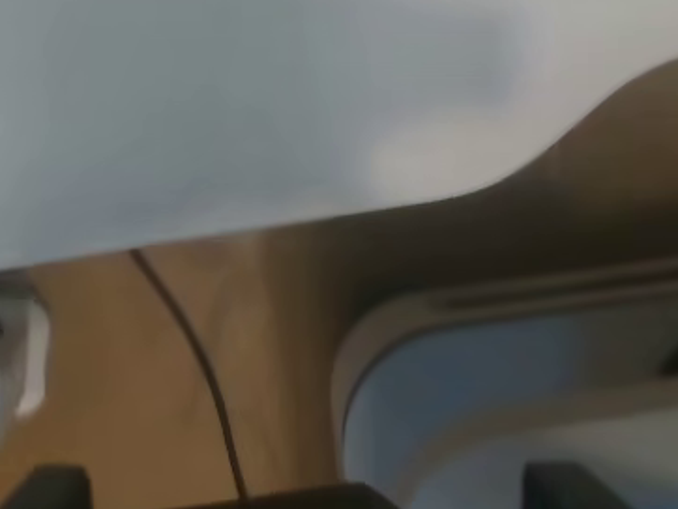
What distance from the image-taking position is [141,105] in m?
0.256

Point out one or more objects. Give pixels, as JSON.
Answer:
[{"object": "wooden floor", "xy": [143, 358]}]

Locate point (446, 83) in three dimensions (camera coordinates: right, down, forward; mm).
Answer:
(25, -40, 262)

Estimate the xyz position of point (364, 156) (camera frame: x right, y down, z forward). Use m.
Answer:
(0.006, -0.023, 0.264)

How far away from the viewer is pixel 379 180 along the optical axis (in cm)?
26.5

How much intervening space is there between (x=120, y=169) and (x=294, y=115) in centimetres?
4.2

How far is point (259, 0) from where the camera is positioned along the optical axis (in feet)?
0.833

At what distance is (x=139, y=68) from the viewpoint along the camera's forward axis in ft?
0.835

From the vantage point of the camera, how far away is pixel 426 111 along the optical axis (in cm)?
26.3

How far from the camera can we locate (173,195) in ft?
0.860

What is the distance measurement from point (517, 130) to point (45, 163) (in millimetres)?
109

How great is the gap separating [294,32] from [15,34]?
0.205 feet

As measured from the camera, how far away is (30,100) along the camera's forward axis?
0.254 m

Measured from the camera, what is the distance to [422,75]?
0.261 meters
